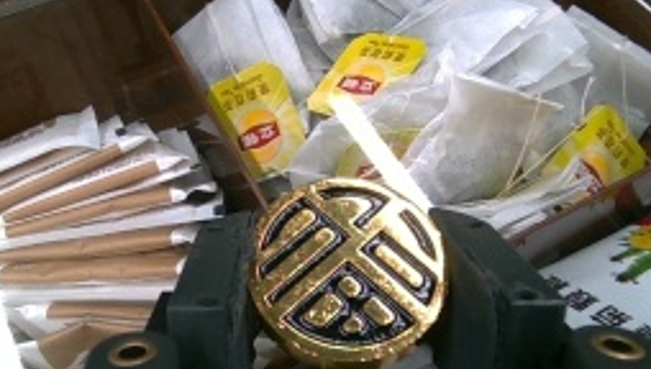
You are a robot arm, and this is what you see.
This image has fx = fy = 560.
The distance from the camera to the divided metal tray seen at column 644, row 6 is 16.5 centimeters.
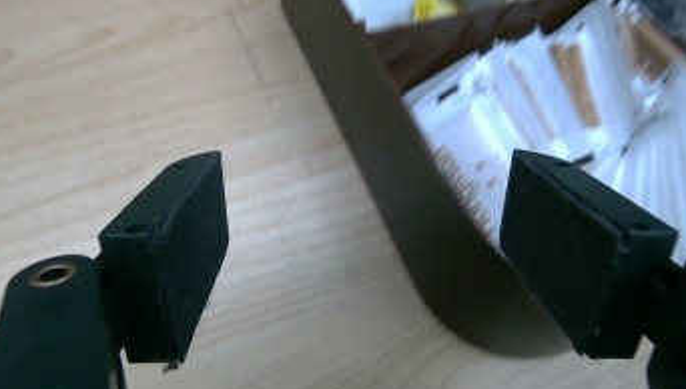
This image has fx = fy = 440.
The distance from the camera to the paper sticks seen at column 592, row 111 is 16.1 centimeters.
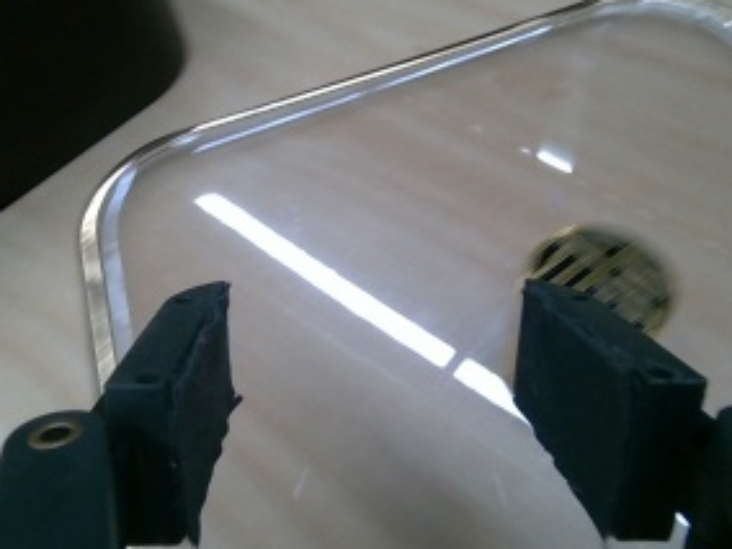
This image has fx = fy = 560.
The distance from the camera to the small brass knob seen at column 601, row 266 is 17.1 centimeters.
